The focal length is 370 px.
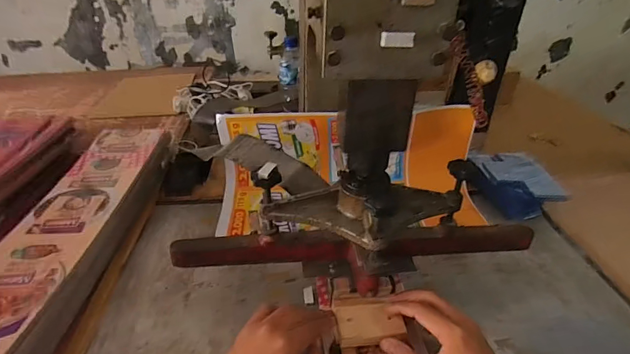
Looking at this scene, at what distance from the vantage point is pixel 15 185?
60.0 centimetres

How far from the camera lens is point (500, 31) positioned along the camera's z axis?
2.044 ft

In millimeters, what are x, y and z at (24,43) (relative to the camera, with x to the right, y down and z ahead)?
(-1328, -610, 1677)

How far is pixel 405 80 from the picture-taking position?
0.358 metres

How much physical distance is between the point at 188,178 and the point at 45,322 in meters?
0.357

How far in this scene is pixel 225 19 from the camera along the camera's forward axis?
167.4cm

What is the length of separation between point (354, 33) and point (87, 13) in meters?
1.791

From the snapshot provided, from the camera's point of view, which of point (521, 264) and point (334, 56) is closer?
point (334, 56)

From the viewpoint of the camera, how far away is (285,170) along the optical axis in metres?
0.528

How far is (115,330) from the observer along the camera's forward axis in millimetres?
459

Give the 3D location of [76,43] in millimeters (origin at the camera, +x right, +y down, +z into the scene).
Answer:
(-1099, -619, 1695)

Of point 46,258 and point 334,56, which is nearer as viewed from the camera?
point 334,56

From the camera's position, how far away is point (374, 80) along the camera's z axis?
1.175ft

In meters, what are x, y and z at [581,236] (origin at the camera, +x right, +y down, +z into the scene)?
(0.520, 0.116, 0.715)

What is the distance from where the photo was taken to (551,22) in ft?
5.873

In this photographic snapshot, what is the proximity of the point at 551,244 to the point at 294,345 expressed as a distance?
47.8 cm

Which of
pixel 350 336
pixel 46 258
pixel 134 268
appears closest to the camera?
pixel 350 336

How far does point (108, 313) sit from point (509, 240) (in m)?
0.558

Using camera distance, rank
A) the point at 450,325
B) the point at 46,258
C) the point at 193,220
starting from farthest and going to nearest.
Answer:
the point at 193,220, the point at 46,258, the point at 450,325

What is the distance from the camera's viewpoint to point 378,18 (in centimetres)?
31.9

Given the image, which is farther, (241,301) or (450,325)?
(241,301)

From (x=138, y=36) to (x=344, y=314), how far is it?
1.714 metres

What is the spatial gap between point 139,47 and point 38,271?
152.8cm
